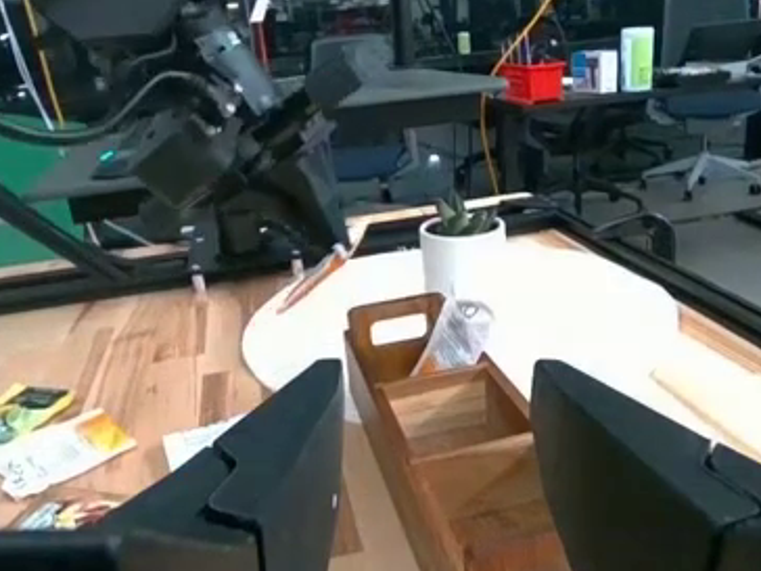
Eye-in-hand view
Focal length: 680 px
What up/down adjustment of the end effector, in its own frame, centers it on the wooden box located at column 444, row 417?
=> down 17.1 centimetres
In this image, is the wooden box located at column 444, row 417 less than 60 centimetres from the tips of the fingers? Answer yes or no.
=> yes
